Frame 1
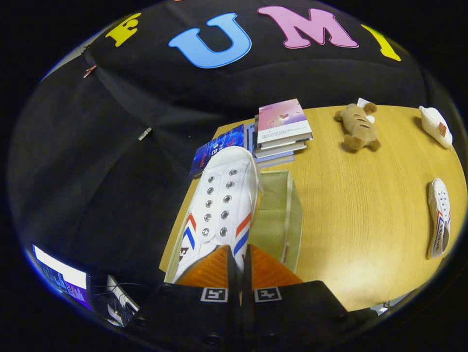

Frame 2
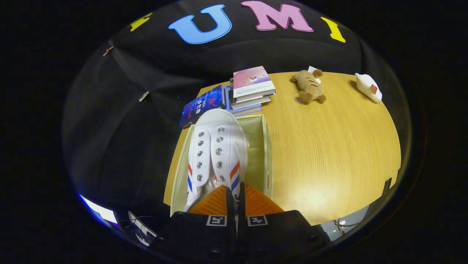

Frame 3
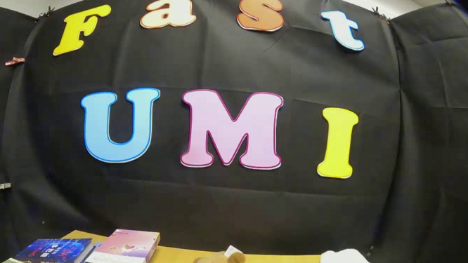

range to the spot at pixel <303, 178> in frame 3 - 840 mm
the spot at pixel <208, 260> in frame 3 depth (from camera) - 545 mm
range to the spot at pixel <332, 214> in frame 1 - 323 mm
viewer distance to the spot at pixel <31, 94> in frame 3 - 808 mm
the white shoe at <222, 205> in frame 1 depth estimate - 156 mm
